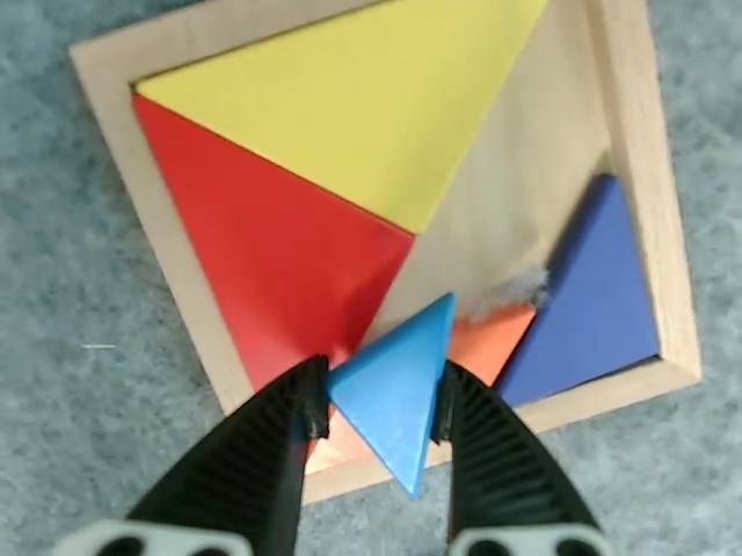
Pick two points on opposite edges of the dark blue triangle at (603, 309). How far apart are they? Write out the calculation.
True size ≈ 3.2 cm
Edges: (547, 285), (657, 332)
Size in the image = √((657 − 547)² + (332 − 285)²) = 120 px
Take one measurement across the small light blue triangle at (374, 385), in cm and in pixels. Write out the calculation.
True size ≈ 2.3 cm
Edges: (330, 377), (436, 396)
Size in the image = √((436 − 330)² + (396 − 377)²) = 108 px
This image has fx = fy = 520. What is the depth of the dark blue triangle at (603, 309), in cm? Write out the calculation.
Distance = focal length × true size ÷ size in the image = 520 × 3.2 ÷ 120 = 13.9 cm
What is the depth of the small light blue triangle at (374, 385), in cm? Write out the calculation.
Distance = focal length × true size ÷ size in the image = 520 × 2.3 ÷ 108 = 11.1 cm
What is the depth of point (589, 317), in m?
0.131
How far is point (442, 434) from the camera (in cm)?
11.0
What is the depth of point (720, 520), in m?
0.161
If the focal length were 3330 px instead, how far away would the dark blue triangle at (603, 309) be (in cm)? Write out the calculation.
Distance = focal length × true size ÷ size in the image = 3330 × 3.2 ÷ 120 = 88.8 cm
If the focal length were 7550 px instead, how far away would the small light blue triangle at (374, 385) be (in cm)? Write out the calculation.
Distance = focal length × true size ÷ size in the image = 7550 × 2.3 ÷ 108 = 160.8 cm
